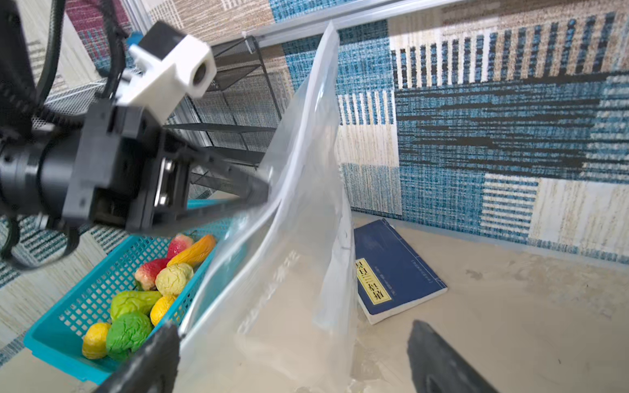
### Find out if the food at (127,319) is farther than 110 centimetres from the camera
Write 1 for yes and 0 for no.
0

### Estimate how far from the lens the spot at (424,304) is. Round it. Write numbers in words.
forty-four centimetres

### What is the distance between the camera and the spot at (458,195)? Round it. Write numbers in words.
fifty-three centimetres

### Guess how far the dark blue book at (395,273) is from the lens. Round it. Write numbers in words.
forty-eight centimetres

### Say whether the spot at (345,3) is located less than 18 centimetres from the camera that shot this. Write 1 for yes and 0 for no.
0

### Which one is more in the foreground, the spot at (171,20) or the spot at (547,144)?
the spot at (547,144)

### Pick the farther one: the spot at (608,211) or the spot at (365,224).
the spot at (365,224)

